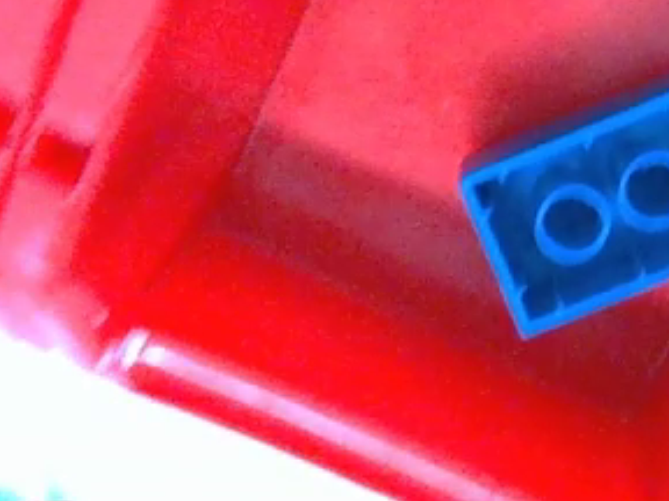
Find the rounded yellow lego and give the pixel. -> not visible
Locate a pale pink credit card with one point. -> not in frame
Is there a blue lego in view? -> yes
